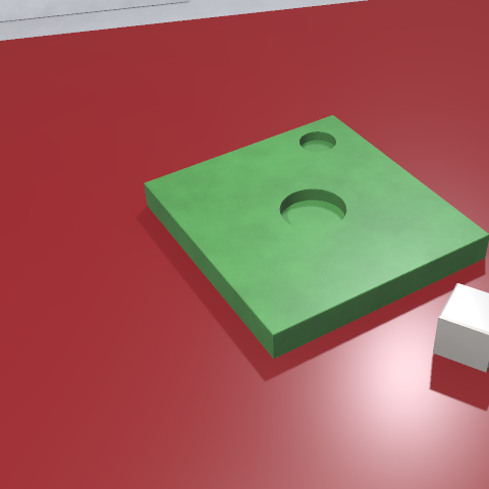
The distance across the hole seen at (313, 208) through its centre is 54 millimeters.
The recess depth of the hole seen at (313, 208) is 12 millimeters.
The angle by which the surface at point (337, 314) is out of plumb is 0°.
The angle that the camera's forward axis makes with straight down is 50°.
